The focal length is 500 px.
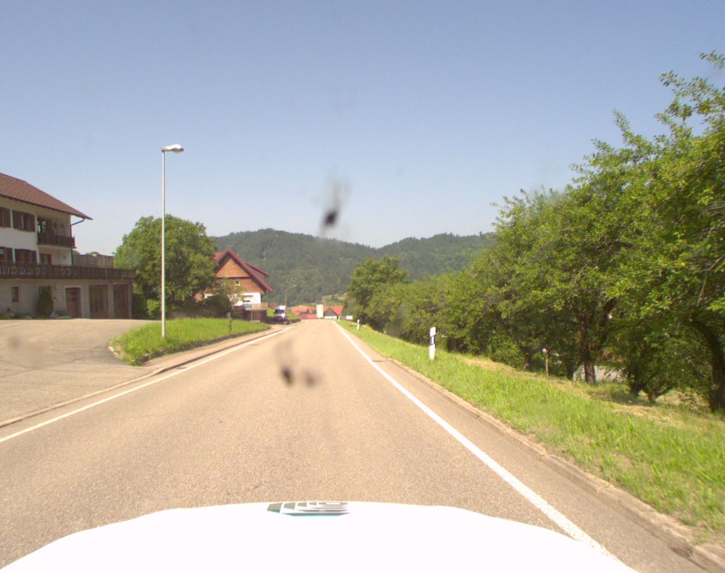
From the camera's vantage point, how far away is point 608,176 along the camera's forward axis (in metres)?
10.9

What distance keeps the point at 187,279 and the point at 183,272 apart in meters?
3.34

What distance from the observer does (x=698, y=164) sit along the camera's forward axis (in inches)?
266

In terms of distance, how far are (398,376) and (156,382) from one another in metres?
6.04

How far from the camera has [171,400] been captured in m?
8.90

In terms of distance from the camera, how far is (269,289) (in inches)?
2965

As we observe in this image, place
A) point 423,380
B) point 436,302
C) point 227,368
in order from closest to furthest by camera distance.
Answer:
point 423,380
point 227,368
point 436,302

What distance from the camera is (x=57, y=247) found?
3803 centimetres

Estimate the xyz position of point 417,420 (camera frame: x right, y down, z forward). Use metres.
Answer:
(0.76, 1.91, 7.20)

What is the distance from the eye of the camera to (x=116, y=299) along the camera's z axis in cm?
5093

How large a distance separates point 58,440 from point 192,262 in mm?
49686

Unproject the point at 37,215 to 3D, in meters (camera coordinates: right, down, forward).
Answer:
(-26.43, -5.74, 37.43)

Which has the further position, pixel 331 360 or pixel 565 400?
pixel 331 360

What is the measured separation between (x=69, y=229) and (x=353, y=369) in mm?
37571

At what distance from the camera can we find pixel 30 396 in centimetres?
902

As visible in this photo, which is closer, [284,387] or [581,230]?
[284,387]

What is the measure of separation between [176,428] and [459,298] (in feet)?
49.8

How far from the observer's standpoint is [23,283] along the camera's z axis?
31740 mm

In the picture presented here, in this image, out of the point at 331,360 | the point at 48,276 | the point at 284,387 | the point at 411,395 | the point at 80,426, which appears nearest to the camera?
the point at 80,426

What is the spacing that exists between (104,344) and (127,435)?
12.3m

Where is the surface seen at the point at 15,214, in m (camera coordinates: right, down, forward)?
(-24.97, -5.13, 32.95)

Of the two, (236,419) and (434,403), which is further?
(434,403)

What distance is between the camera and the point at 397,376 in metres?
12.3
